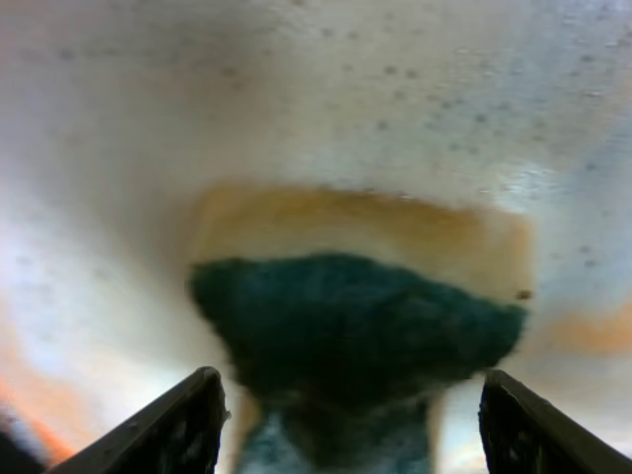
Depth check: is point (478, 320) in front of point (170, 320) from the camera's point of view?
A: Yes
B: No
A: Yes
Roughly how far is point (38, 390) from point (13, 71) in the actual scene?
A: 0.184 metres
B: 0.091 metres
B: 0.091 metres
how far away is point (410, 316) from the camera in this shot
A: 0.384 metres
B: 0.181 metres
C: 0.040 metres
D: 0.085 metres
D: 0.085 metres
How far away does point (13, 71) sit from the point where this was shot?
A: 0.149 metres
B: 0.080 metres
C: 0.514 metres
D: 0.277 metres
B: 0.080 metres
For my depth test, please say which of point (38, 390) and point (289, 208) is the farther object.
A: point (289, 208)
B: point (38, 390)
B: point (38, 390)
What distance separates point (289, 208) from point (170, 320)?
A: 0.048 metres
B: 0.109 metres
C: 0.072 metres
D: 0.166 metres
A: 0.048 metres
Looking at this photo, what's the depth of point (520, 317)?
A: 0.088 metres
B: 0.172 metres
A: 0.088 metres
